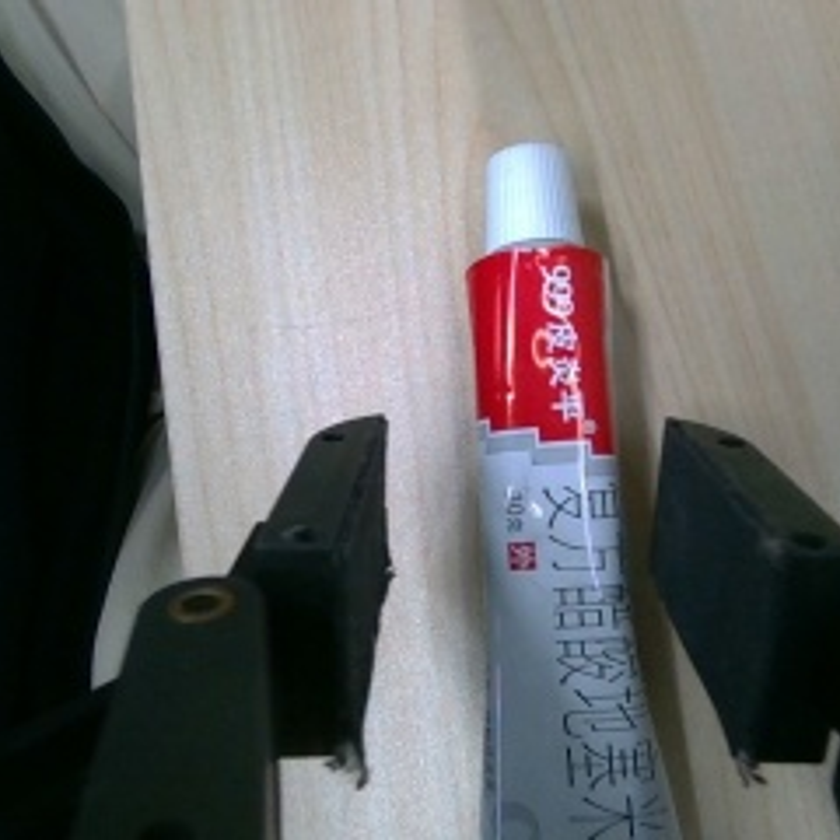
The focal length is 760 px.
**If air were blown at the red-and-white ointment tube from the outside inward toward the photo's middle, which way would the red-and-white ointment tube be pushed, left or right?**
left

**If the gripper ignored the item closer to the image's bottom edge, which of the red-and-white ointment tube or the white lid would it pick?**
the white lid

